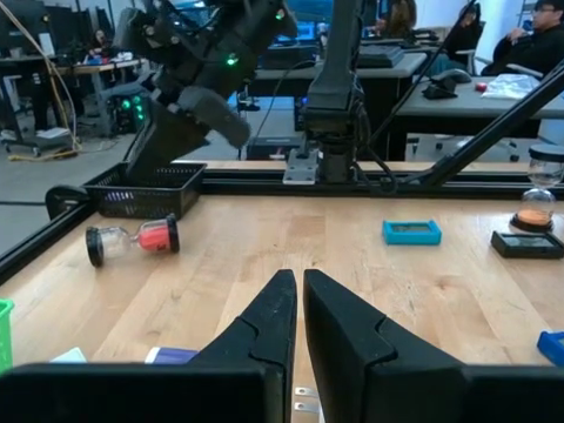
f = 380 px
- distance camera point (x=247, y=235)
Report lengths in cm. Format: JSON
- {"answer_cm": 48.4}
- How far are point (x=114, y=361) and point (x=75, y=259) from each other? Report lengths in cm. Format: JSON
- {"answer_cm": 19.0}
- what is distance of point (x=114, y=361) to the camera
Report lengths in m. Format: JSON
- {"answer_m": 0.296}
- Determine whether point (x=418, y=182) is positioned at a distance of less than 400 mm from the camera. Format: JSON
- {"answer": false}
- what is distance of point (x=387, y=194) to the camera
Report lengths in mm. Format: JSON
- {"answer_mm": 577}
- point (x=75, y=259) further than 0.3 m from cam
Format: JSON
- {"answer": true}
